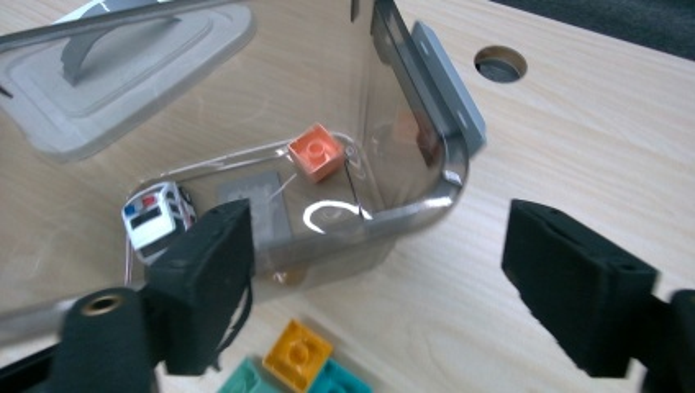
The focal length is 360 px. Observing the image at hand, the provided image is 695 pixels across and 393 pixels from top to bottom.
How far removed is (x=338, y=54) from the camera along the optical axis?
0.801 feet

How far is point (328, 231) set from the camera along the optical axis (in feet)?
0.44

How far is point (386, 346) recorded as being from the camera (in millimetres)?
234

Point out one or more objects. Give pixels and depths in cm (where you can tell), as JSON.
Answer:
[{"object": "small white toy police car", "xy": [154, 215], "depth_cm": 23.5}, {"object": "orange brick", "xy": [317, 151], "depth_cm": 27.9}, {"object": "clear brown plastic box", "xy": [410, 107]}]

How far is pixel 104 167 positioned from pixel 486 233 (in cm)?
32.0

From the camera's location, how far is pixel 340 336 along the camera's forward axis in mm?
238

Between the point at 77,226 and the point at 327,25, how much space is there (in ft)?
0.81

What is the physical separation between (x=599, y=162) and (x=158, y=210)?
33.8 centimetres

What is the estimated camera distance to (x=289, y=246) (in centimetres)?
13.1

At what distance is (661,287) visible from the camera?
244 mm

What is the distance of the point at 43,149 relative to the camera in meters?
0.31

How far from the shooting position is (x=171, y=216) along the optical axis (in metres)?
0.24

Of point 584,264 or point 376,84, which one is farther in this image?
point 376,84

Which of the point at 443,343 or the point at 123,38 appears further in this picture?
the point at 443,343

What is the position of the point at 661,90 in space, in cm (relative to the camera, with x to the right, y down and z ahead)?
(28.5, -9.6, 31.9)

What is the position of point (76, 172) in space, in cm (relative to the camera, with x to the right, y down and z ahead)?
(-23.3, -2.1, 30.5)

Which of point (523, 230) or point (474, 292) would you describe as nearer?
point (523, 230)

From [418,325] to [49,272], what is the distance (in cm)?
27.4
